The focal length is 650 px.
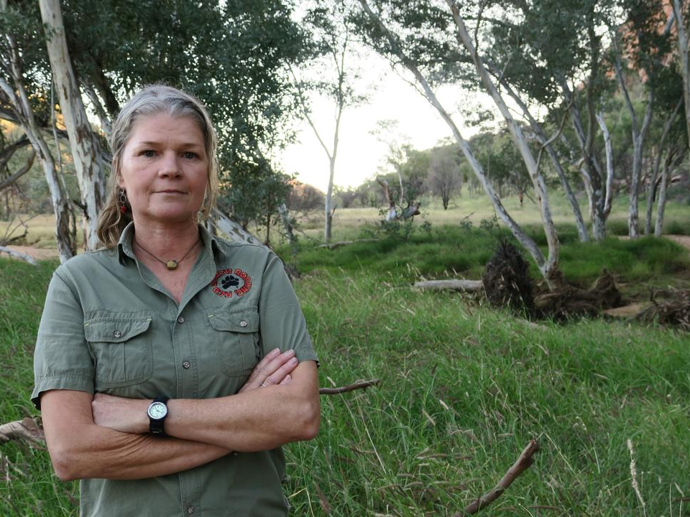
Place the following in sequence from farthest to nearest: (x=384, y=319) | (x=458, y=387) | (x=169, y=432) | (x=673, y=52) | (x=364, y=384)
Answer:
(x=673, y=52) > (x=384, y=319) > (x=458, y=387) > (x=364, y=384) > (x=169, y=432)

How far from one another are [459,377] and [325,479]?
1.42m

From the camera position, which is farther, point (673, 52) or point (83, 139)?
point (673, 52)

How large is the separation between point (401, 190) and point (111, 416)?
24.1 meters

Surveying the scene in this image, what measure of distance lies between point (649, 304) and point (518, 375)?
7.64m

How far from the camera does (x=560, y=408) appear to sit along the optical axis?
3984mm

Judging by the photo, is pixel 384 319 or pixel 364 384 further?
pixel 384 319

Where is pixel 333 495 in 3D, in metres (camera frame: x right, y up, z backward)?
(-0.05, -1.08, -2.97)

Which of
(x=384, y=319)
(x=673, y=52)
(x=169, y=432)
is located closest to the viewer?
(x=169, y=432)

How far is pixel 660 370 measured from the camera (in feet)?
16.7

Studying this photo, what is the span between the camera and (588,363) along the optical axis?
17.0 ft

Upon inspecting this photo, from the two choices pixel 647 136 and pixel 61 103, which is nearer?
pixel 61 103

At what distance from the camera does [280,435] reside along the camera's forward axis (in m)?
1.85

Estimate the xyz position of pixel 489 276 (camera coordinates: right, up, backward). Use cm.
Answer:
(217, -26, -991)

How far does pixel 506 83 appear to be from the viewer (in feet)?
57.5

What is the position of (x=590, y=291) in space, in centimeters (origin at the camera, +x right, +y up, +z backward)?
(411, -56, -1115)

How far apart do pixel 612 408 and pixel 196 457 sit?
10.4ft

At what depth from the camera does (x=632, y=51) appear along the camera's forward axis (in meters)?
18.7

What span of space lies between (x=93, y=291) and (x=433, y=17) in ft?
47.3

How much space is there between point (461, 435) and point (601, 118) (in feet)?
73.0

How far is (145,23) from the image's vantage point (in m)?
9.47

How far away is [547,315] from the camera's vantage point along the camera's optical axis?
973cm

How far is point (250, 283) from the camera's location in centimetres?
201
